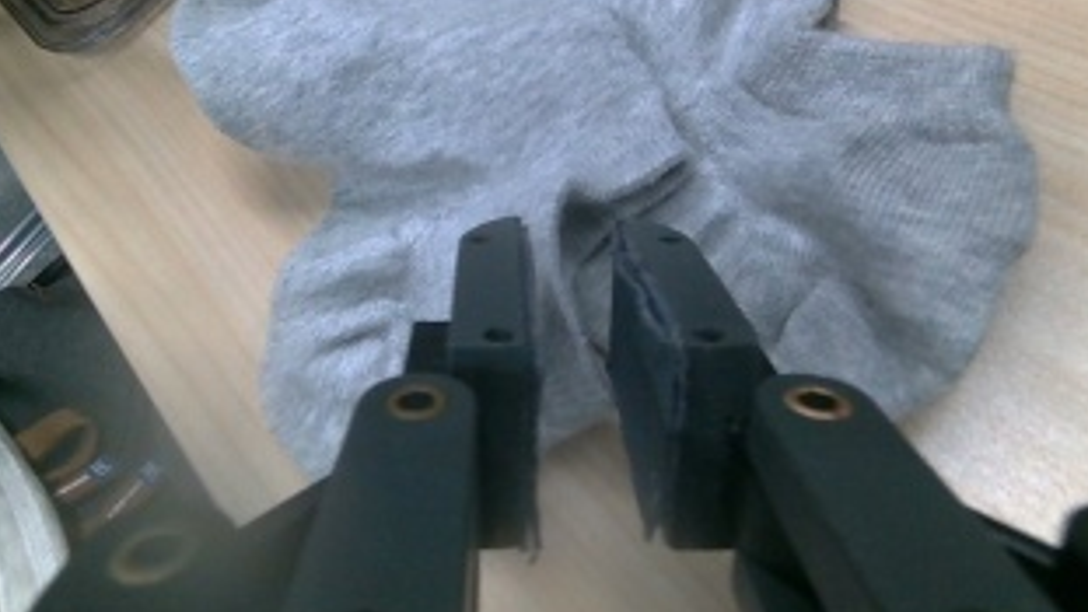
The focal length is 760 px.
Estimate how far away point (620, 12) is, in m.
0.142
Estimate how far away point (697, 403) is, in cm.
7.1
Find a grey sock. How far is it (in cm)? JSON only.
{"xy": [516, 40], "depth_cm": 13.3}
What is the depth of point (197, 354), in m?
0.162
